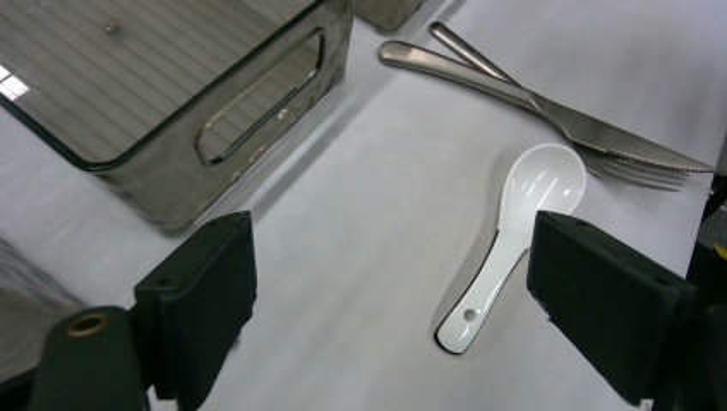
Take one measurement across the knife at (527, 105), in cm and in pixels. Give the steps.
Physical size: about 21.9 cm
Edges: (382, 46), (690, 172)
Size in pixels = sqrt((690 - 382)^2 + (172 - 46)^2) = 333 px
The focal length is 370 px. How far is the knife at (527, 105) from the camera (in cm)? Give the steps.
Distance from the camera = focal length * physical size / size in pixels = 370 * 21.9 / 333 = 24.3 cm
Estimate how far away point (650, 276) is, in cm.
6.5
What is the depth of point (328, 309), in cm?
18.7
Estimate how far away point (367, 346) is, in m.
0.183
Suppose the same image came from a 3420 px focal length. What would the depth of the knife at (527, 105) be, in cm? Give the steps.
Distance from the camera = focal length * physical size / size in pixels = 3420 * 21.9 / 333 = 224.9 cm
